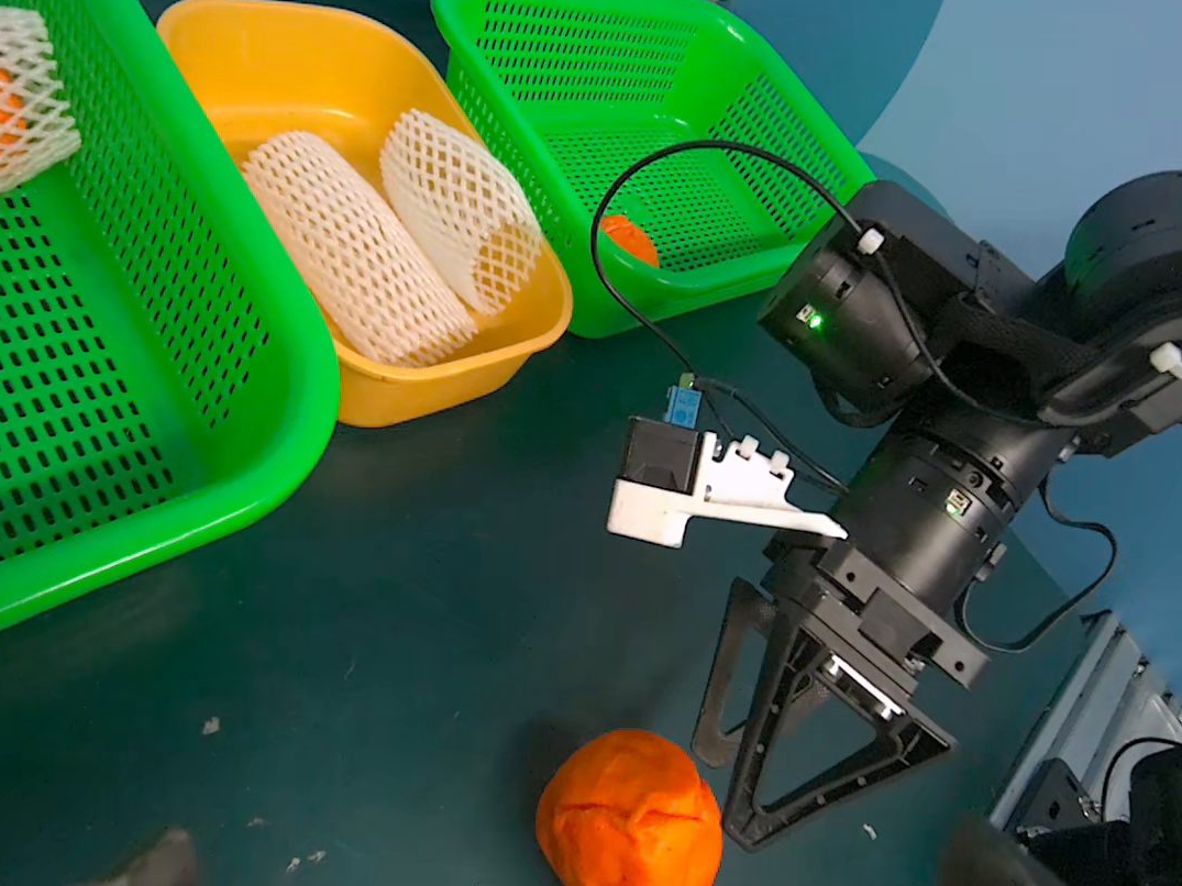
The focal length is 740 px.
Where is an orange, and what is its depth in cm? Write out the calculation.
Position in the image: (625, 826)
Edges: (565, 885), (705, 784)
Apparent size = √((705 − 565)² + (885 − 784)²) = 173 px
Physical size ≈ 6.7 cm
Depth = focal length × physical size ÷ apparent size = 740 × 6.7 ÷ 173 = 28.7 cm
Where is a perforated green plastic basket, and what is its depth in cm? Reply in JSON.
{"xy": [61, 358], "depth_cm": 31.8}
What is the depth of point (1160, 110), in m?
0.537
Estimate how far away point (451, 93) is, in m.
0.442
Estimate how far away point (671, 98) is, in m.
0.668
